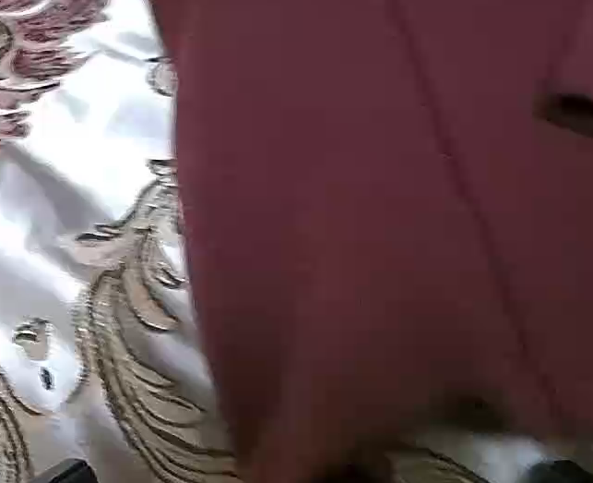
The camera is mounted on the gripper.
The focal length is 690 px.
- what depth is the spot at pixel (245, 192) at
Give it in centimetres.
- 20.1 centimetres
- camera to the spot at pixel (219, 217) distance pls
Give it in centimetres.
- 20.0 centimetres
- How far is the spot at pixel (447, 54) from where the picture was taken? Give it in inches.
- 8.1 inches
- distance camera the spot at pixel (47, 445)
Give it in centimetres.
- 17.3 centimetres
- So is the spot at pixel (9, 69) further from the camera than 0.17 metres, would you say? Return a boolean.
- true
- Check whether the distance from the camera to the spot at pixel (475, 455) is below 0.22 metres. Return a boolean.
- true
